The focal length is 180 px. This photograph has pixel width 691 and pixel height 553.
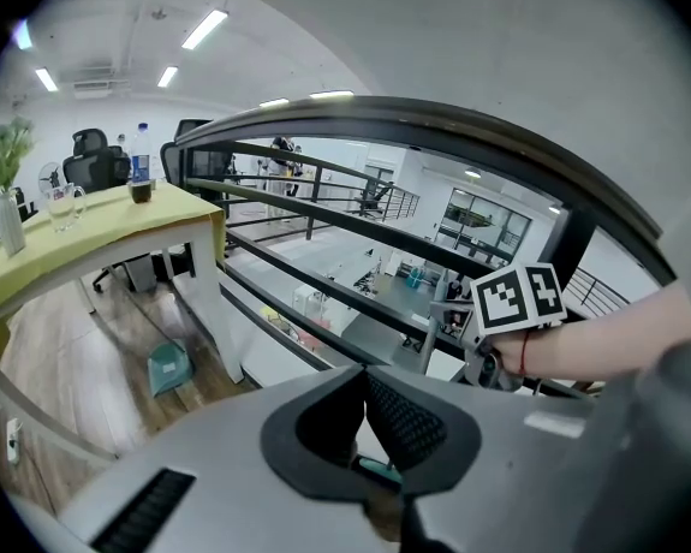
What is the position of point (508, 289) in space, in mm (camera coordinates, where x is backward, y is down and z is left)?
(-146, 13, -169)

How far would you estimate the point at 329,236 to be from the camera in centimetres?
244.1

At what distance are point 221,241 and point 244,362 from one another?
58.4 centimetres

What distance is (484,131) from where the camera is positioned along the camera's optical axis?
6.77 inches

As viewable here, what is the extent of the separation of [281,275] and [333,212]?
1409 millimetres

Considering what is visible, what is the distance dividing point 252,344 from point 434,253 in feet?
2.899

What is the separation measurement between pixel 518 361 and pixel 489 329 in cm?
5.9

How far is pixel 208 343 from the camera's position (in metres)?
0.840

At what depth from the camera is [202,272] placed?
440mm

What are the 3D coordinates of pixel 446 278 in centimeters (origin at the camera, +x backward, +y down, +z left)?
(-29.1, 0.3, -17.8)

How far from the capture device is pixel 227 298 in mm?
850

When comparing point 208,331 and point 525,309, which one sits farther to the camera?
point 208,331

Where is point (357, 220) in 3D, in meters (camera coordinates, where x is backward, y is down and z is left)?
(-0.346, -0.110, -0.023)

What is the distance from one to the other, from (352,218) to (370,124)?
0.176m

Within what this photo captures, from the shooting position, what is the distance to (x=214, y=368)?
73.9cm

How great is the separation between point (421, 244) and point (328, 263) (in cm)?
202.0

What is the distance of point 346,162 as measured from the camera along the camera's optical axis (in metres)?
4.376

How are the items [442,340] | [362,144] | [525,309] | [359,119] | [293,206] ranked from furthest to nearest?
[362,144], [293,206], [442,340], [359,119], [525,309]

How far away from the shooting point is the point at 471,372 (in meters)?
0.195

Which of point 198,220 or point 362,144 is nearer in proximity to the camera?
point 198,220

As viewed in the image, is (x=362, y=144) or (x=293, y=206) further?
(x=362, y=144)

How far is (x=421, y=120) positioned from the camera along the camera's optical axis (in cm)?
21.1

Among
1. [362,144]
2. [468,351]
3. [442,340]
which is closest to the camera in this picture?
[468,351]
